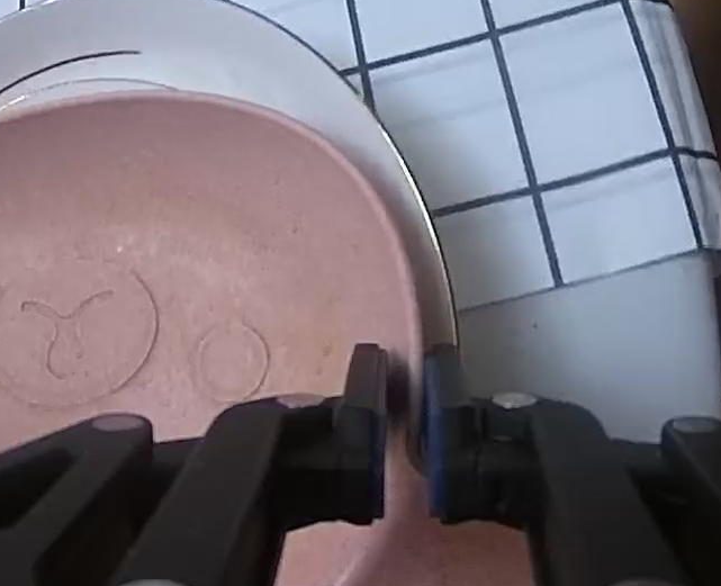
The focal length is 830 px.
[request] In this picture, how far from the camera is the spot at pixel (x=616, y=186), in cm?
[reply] It's 21.2 centimetres away.
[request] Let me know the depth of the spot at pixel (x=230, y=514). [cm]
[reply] Depth: 7.5 centimetres.
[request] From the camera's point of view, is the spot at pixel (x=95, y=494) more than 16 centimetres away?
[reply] No
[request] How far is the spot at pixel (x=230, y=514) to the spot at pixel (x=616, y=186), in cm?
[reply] ~16.5 centimetres
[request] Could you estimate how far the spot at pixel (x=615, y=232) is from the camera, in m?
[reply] 0.210 metres from the camera.
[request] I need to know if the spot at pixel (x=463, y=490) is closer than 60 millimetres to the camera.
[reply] No
